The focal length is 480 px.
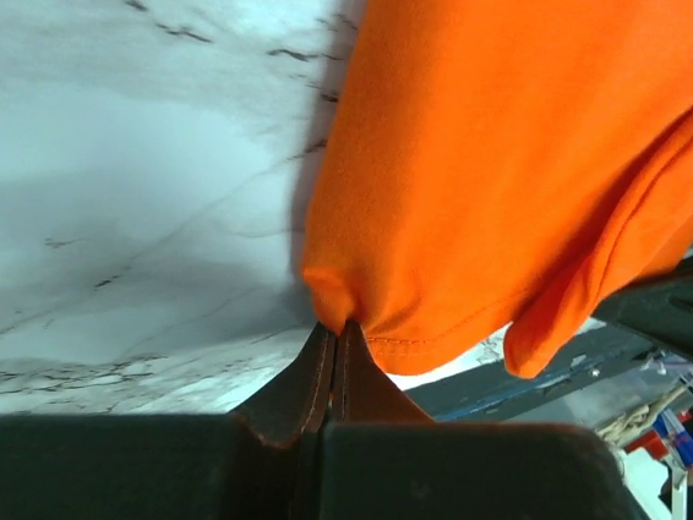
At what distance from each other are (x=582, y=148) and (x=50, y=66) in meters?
0.12

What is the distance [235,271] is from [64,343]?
42mm

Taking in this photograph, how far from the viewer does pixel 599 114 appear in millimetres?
122

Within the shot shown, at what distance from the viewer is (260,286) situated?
0.412 ft

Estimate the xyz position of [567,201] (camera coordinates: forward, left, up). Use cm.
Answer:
(15.1, -7.1, 1.9)

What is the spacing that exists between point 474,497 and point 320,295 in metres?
0.10

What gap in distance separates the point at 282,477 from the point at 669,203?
166 millimetres

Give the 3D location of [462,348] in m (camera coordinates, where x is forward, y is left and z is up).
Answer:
(0.190, -0.046, -0.035)

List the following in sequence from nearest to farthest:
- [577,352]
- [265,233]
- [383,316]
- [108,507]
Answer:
[108,507] < [265,233] < [383,316] < [577,352]

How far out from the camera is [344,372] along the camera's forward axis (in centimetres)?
10.0

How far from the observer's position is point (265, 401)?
0.09 m

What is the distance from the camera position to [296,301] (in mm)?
138

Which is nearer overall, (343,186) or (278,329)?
(343,186)

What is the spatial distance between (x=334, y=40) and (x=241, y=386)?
0.385ft

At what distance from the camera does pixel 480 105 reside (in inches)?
4.07

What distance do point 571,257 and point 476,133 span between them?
0.307 feet

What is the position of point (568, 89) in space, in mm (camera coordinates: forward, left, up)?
(111, -52, 40)

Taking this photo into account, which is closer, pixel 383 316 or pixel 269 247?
pixel 269 247

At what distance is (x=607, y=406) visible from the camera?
62.0cm

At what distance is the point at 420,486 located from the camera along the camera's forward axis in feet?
0.10

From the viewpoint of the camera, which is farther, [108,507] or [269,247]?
[269,247]

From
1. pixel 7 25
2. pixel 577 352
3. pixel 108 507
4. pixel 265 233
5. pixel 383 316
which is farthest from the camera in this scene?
pixel 577 352

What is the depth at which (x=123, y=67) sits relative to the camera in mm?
73
